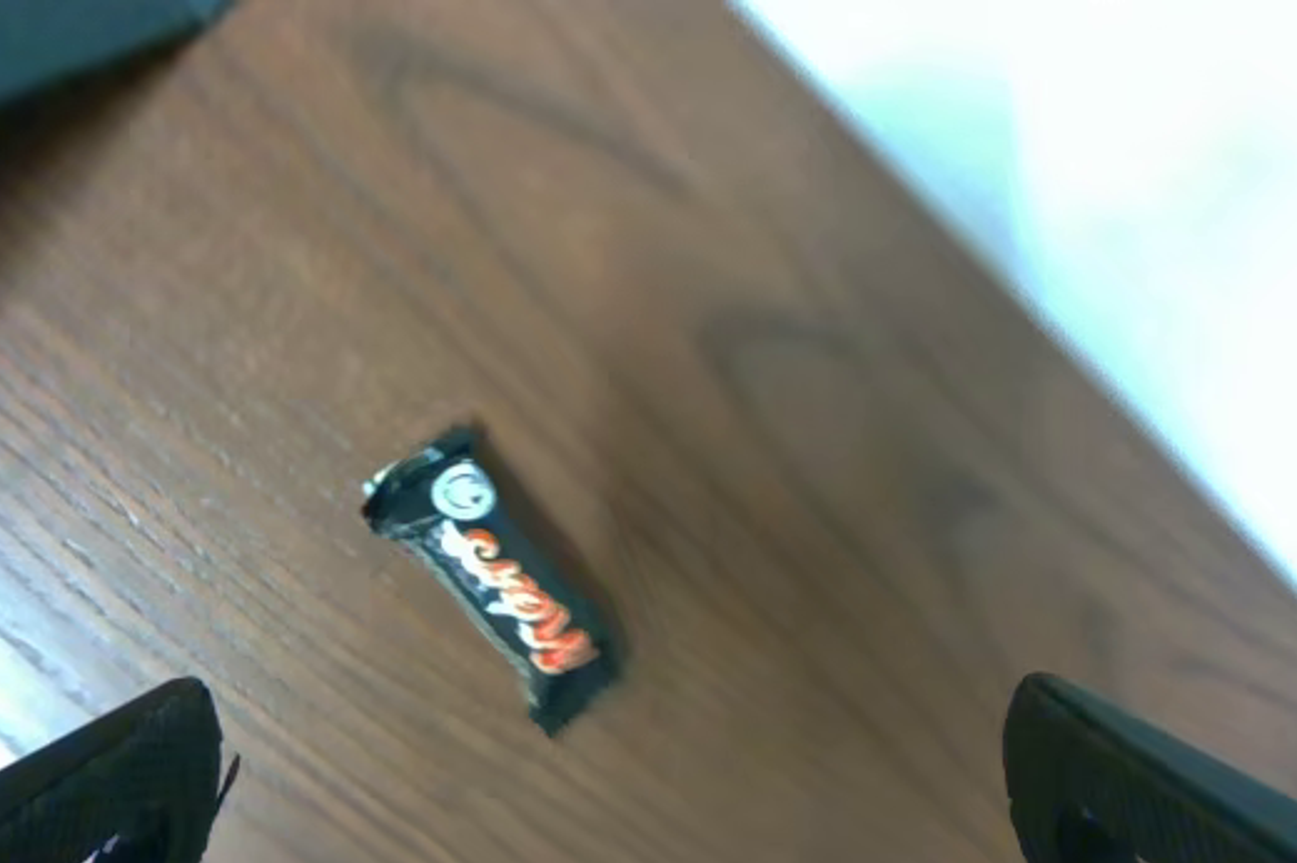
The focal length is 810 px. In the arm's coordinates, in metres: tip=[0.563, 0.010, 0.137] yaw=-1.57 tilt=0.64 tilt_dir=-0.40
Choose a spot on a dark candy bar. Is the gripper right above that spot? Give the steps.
Dark candy bar: pixel (440, 510)
Going straight down, the gripper lands at: (462, 641)
Gap right in the image ≈ -0.010 m
Gap up in the image ≈ 0.036 m
Image right, in the arm's axes = (cos(yaw), sin(yaw)) = (cos(-1.57), sin(-1.57)) = (0.001, -1.000)
Image up, in the arm's axes = (-sin(yaw), cos(yaw)) = (1.000, 0.001)
Move = gap right × image right + gap up × image up = -0.010 × (0.001, -1.000) + 0.036 × (1.000, 0.001) = (0.036, 0.010) m
New position = tip + move = (0.563, 0.010) + (0.036, 0.010) = (0.599, 0.020) m
Length of the move = √(0.036² + 0.010²) = 0.037 m
Lined up (within 0.02 m)? 0.037 ≥ 0.02, so no
